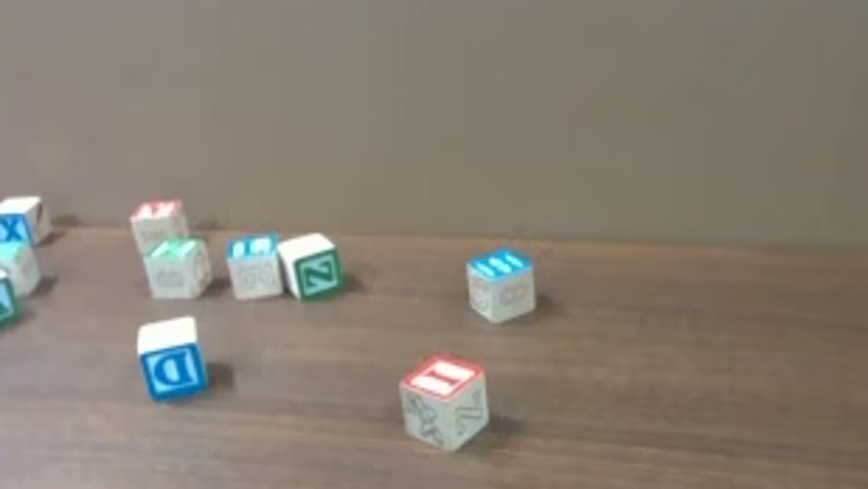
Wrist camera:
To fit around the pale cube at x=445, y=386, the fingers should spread 1.5 inches.
